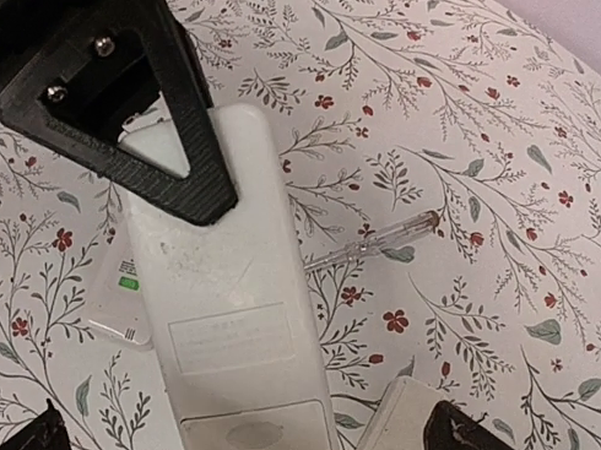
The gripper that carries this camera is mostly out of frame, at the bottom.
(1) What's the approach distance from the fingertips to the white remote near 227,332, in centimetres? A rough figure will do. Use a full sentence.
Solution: Ignoring sideways offset, the white remote near 227,332 is ahead of the fingertips along the gripper's pointing direction by 4 centimetres.
